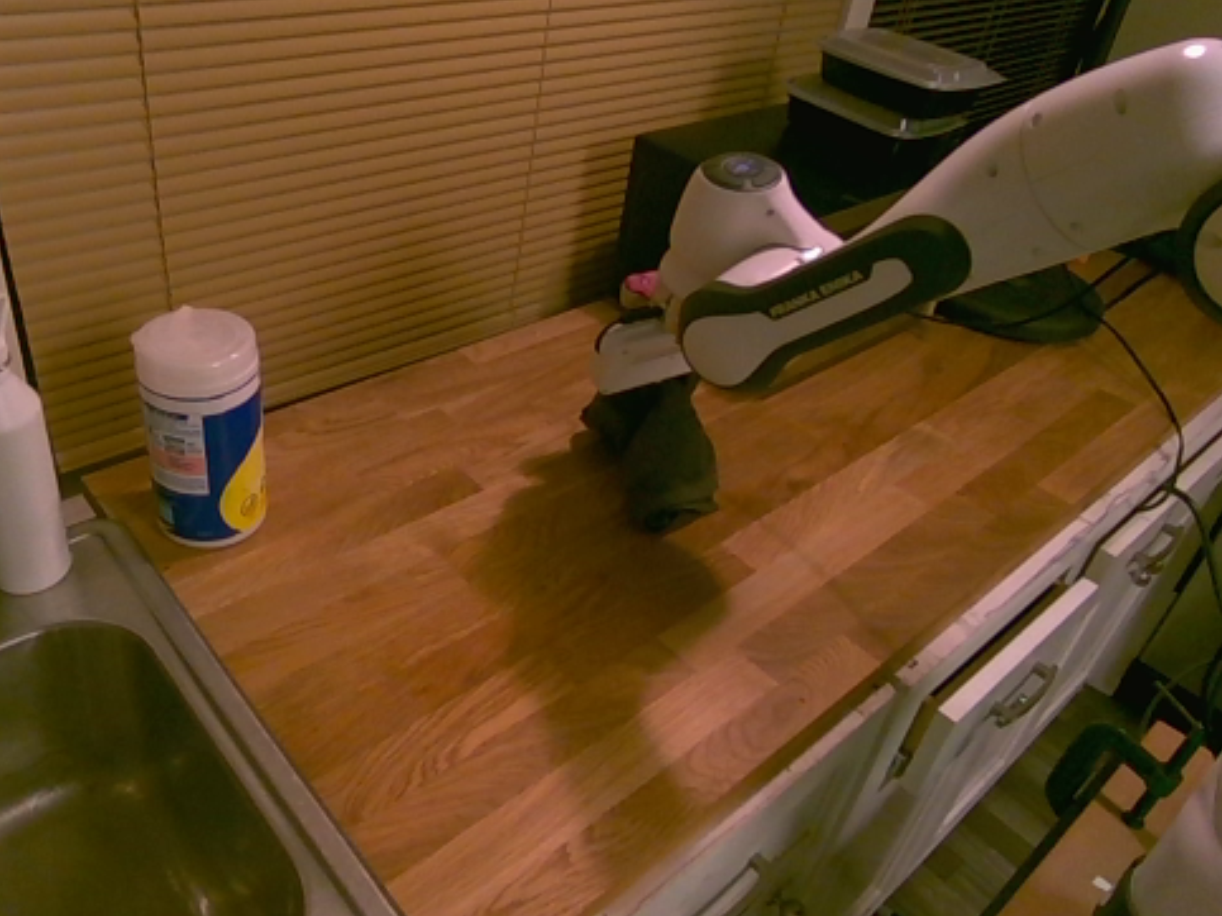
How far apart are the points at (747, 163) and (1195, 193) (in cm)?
34.6
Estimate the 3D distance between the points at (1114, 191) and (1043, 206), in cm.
4.1
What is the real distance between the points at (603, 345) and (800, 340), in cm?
24.3
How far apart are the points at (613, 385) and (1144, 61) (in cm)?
52.3
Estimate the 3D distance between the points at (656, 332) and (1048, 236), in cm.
38.4
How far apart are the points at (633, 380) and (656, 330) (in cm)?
6.2
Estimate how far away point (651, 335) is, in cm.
97.0
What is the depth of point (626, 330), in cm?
96.6
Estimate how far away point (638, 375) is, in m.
1.007
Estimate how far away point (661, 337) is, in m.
0.973
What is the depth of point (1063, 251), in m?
0.653
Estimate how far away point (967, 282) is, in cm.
67.6
